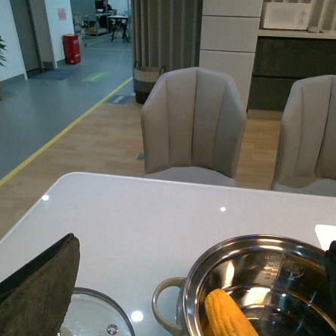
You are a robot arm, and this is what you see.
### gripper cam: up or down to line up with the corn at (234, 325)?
Down from the camera's view.

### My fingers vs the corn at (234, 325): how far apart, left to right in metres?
From here, 0.059 m to the right.

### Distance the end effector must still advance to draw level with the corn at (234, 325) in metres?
0.130 m or so.

